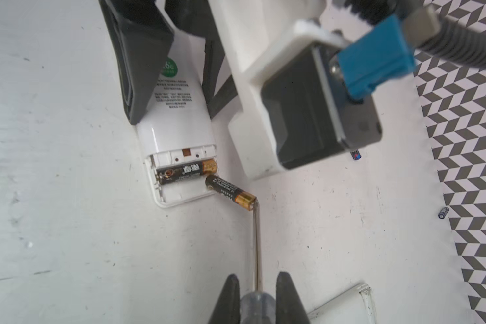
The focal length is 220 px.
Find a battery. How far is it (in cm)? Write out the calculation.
Position in the image: (190, 170)
Opposite edges: (156, 178), (216, 165)
Size in the image = √((216 − 156)² + (178 − 165)²) = 61 px
Actual size ≈ 4.5 cm
Distance from the camera = focal length × actual size ÷ size in the image = 220 × 4.5 ÷ 61 = 16.2 cm
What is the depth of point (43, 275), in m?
0.12
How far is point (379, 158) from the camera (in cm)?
35.5
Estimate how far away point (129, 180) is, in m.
0.15
